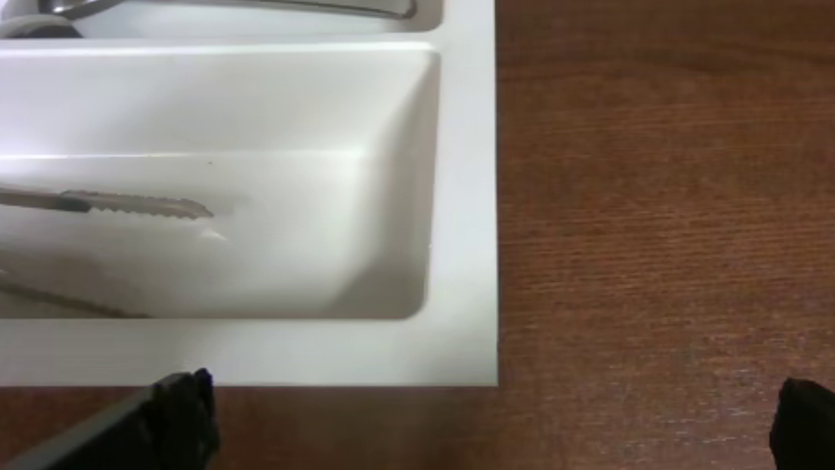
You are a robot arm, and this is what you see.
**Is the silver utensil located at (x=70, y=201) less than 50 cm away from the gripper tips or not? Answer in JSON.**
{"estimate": true}

